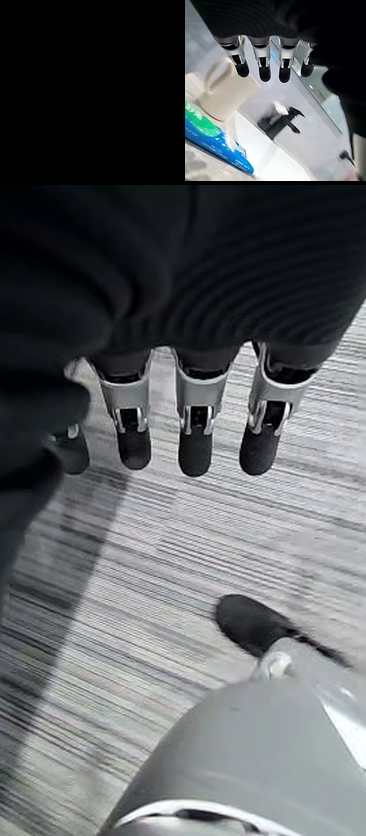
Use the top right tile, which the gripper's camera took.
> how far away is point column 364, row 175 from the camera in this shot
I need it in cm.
8.4
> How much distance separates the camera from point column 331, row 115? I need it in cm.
80.7
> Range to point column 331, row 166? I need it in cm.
87.7
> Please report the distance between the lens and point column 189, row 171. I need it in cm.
16.4
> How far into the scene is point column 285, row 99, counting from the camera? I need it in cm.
69.5
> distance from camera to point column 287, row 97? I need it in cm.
69.8
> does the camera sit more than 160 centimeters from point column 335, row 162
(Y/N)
N
